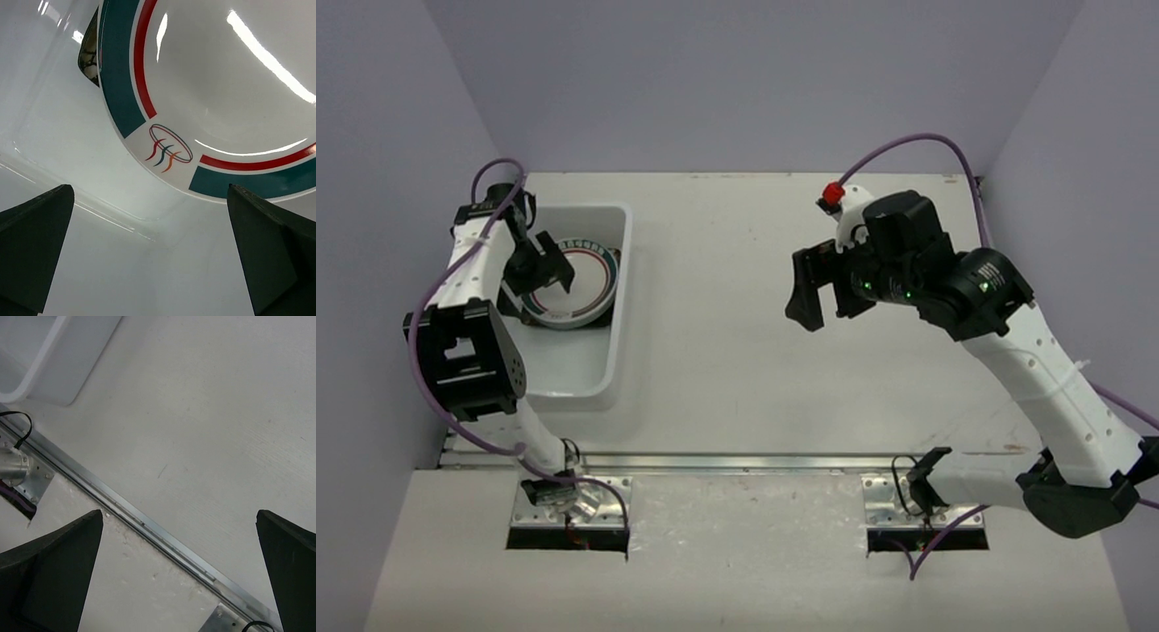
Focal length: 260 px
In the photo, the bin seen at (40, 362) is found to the left of the gripper.
